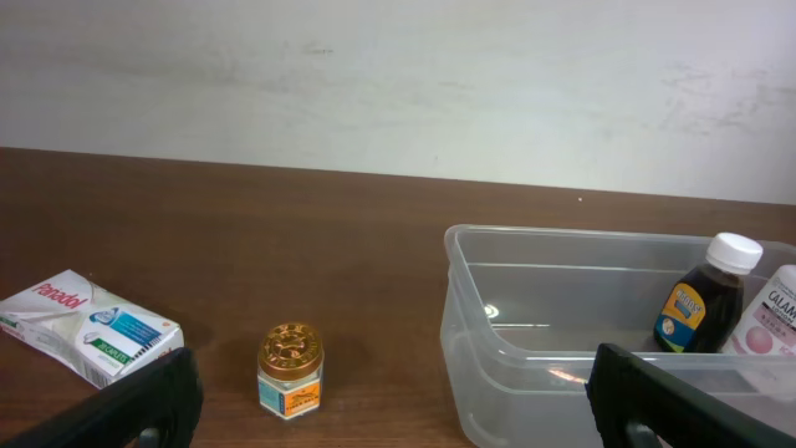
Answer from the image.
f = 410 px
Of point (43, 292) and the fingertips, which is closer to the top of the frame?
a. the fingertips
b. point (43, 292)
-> b
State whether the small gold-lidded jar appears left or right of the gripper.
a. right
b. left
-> b
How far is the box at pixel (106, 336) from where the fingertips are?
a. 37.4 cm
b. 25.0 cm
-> b
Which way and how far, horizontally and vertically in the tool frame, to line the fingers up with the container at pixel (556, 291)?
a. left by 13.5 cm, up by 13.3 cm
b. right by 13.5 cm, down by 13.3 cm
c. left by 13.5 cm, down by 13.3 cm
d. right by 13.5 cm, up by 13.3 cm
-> b
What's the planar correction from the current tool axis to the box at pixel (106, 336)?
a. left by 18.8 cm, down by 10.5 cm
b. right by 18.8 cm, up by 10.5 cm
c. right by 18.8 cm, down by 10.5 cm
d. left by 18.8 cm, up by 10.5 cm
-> a
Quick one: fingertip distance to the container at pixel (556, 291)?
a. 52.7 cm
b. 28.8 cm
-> b
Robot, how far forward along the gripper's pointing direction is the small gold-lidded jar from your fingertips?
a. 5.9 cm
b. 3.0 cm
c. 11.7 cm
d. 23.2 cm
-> c
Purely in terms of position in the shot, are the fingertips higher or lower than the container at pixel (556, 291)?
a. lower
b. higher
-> a
